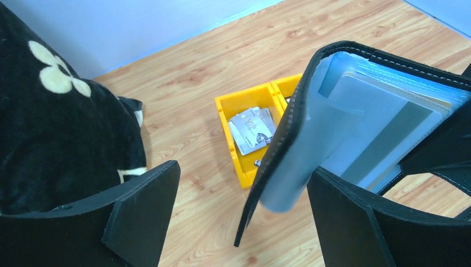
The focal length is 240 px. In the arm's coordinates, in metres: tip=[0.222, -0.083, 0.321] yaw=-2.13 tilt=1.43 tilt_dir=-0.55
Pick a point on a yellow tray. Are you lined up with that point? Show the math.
Yellow tray: pixel (265, 95)
Spot straight below the gripper: (256, 242)
Gap right in the picture ≈ 0.027 m
Gap up in the picture ≈ 0.275 m
Picture right, in the arm's axes = (cos(yaw), sin(yaw)) = (cos(-2.13), sin(-2.13)) = (-0.531, -0.848)
Picture up, in the arm's axes = (-sin(yaw), cos(yaw)) = (0.848, -0.531)
Move = gap right * picture right + gap up * picture up = 0.027 * (-0.531, -0.848) + 0.275 * (0.848, -0.531) = (0.219, -0.169) m
New position = tip + move = (0.222, -0.083) + (0.219, -0.169) = (0.441, -0.252) m
Length of the move = sqrt(0.219^2 + (-0.169)^2) = 0.277 m
Lined up (within 0.02 m)? 0.277 >= 0.02, so no
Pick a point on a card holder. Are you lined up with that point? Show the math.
Card holder: pixel (406, 138)
Spot straight below the gripper: (256, 242)
Gap right in the picture ≈ 0.093 m
Gap up in the picture ≈ 0.005 m
Picture right, in the arm's axes = (cos(yaw), sin(yaw)) = (cos(-2.13), sin(-2.13)) = (-0.531, -0.848)
Picture up, in the arm's axes = (-sin(yaw), cos(yaw)) = (0.848, -0.531)
Move = gap right * picture right + gap up * picture up = 0.093 * (-0.531, -0.848) + 0.005 * (0.848, -0.531) = (-0.045, -0.082) m
New position = tip + move = (0.222, -0.083) + (-0.045, -0.082) = (0.177, -0.165) m
Length of the move = sqrt((-0.045)^2 + (-0.082)^2) = 0.094 m
Lined up (within 0.02 m)? 0.094 >= 0.02, so no
